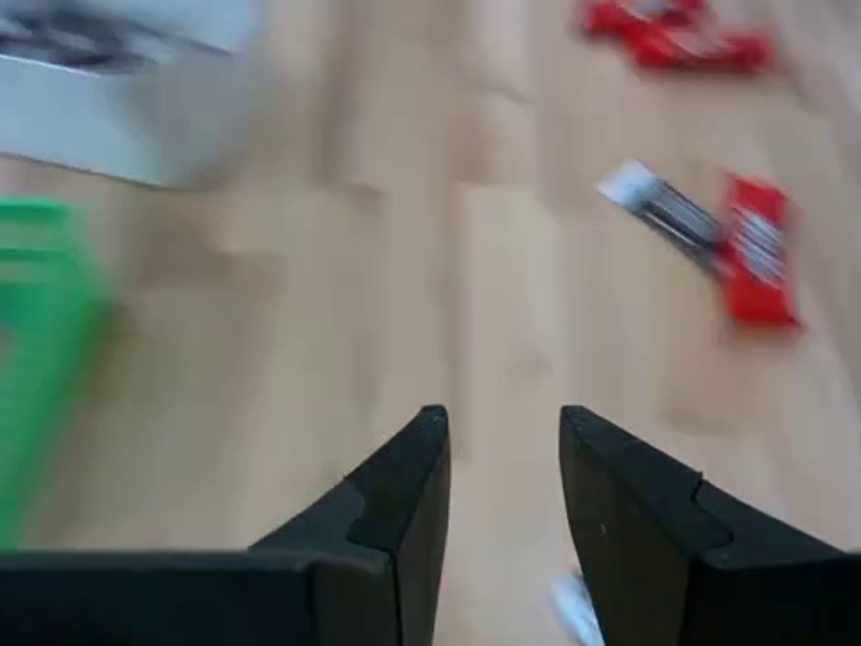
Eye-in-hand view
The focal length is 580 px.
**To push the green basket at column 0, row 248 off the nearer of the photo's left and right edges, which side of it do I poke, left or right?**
right

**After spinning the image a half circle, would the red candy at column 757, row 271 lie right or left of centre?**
left

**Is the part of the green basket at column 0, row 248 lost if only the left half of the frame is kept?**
no

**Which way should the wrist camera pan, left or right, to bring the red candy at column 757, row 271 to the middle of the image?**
right

